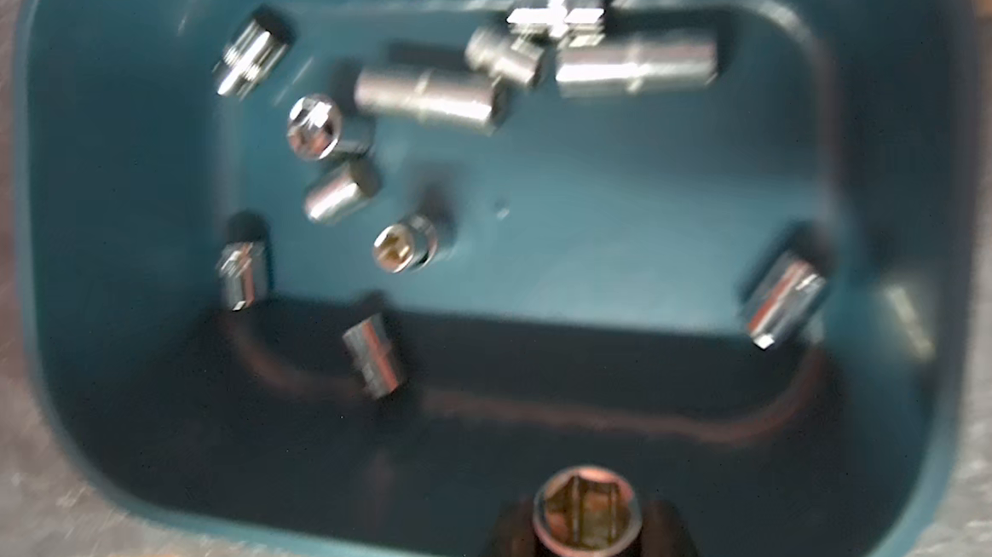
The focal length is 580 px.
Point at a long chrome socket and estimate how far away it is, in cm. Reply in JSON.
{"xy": [437, 98], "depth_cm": 18.8}
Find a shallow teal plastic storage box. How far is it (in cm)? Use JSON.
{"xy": [625, 208], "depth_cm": 19.3}
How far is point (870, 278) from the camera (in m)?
0.163
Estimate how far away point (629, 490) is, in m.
0.089
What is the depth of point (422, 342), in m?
0.210
